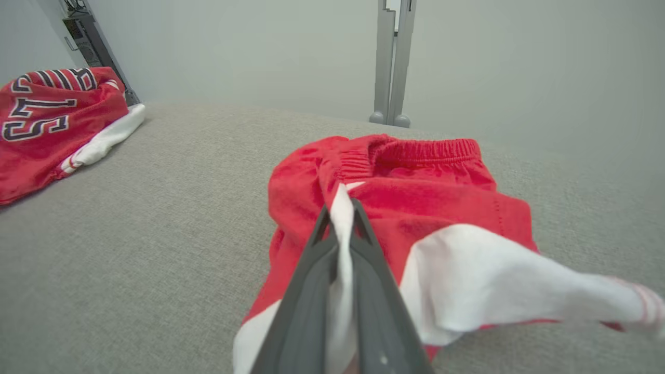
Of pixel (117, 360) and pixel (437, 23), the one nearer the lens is pixel (117, 360).
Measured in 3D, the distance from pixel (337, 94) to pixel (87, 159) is 536mm.
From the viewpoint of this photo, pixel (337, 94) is 681mm away.
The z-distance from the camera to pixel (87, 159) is 296mm.
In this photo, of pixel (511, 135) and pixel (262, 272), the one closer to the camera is pixel (262, 272).
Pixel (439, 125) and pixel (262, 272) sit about 584mm from each other.
